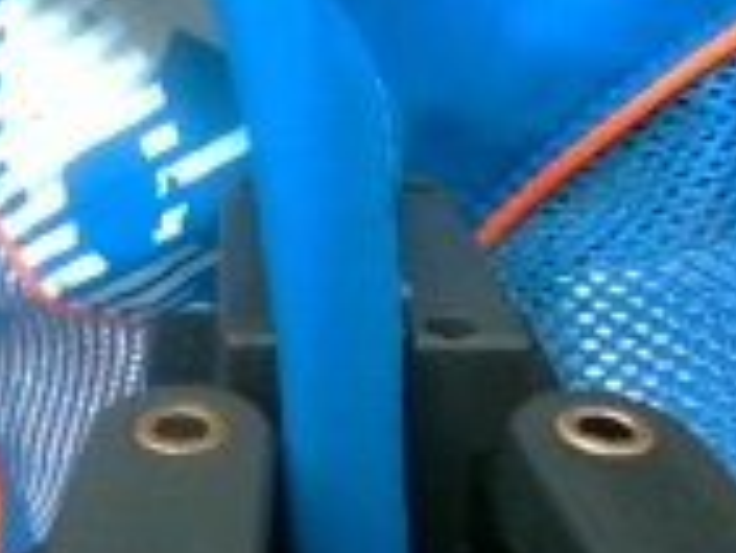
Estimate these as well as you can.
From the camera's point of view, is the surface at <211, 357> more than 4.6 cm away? Yep.
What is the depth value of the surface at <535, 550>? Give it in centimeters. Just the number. 7.2
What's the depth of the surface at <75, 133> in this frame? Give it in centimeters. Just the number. 12.4
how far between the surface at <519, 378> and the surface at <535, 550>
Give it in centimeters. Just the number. 1.5
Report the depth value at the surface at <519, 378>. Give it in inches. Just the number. 3.3
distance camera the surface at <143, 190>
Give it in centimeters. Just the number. 12.2
